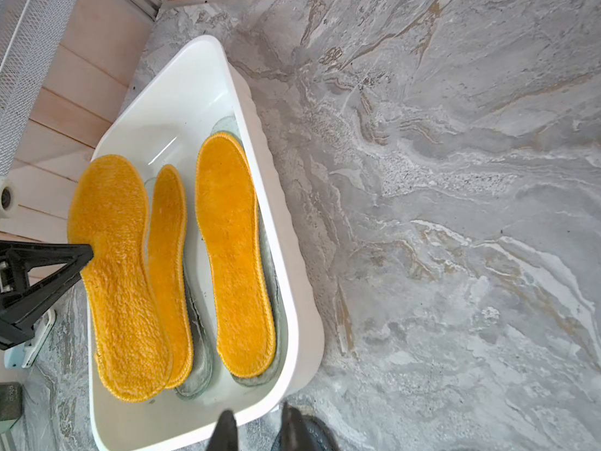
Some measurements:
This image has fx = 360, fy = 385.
The yellow insole located at (226,201) and the covered orange insole located at (169,193): which of them is farther from the lens?
=> The covered orange insole
dist the covered orange insole located at (169,193) to the white storage box located at (198,92)?
=> 117 millimetres
How far is the white storage box from where the picture was taken?
=> 431 millimetres
wondering how long the yellow insole located at (226,201) is
=> 229 millimetres
